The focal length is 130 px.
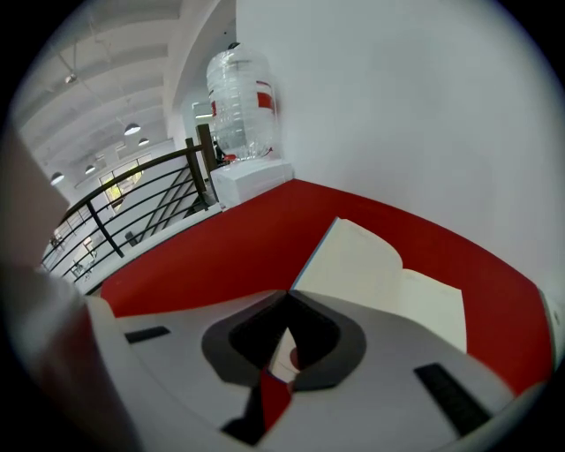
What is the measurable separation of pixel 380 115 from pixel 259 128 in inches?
16.64

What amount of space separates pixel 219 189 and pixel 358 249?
0.590m

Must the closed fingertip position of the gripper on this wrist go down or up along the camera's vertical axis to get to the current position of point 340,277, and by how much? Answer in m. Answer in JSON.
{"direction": "down", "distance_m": 0.029}

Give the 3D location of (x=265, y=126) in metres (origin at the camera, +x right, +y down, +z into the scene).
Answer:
(-0.078, -0.397, 0.465)

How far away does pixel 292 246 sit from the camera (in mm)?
272

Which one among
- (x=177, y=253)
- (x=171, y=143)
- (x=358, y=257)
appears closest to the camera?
(x=358, y=257)

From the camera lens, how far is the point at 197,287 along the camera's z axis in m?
0.204

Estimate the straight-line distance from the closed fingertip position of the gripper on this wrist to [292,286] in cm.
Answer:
10.2

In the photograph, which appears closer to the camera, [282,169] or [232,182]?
[232,182]

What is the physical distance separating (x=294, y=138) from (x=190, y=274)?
0.589m

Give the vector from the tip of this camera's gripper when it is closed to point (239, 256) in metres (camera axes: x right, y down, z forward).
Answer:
(-0.084, 0.011, 0.153)

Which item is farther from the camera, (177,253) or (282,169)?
(282,169)

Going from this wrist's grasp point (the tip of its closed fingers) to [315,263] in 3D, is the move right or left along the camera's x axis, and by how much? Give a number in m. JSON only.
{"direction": "right", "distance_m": 0.060}

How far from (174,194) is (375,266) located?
299.8 centimetres

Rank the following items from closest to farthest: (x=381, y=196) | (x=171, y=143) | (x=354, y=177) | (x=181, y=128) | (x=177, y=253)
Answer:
(x=177, y=253) < (x=381, y=196) < (x=354, y=177) < (x=181, y=128) < (x=171, y=143)

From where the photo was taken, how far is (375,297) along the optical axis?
17.0 cm

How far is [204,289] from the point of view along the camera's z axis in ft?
0.662

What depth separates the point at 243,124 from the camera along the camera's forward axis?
41.1 centimetres

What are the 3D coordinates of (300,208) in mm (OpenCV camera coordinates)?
(47, -47, 388)

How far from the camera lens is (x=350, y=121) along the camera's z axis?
13.10 inches

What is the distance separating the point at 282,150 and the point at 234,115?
0.867ft

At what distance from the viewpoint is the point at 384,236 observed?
0.879 ft

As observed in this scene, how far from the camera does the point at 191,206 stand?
6.809ft

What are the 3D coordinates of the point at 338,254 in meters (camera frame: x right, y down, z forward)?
(0.096, 0.053, 0.225)

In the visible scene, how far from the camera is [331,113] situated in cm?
35.6

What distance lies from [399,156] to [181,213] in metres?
2.799

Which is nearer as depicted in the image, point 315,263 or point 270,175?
point 315,263
